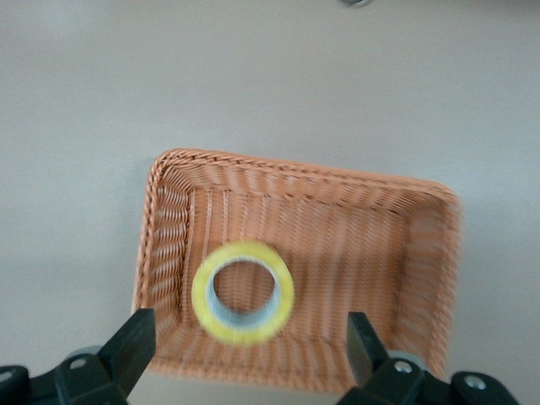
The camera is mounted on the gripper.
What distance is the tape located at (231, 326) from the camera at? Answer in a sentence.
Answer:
By my estimate, the tape is 14.4 inches from the camera.
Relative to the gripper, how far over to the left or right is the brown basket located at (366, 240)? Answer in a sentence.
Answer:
Lining my fingers up with the brown basket takes a sideways move of 5.1 inches right.
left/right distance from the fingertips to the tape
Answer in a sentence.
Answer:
I need to move sideways to line up with the tape, and the move is 1.4 inches left.
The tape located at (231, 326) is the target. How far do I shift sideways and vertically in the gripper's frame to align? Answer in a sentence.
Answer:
The in-plane displacement from the gripper axis to the tape located at (231, 326) amounts to 1.4 inches left and 3.6 inches down.
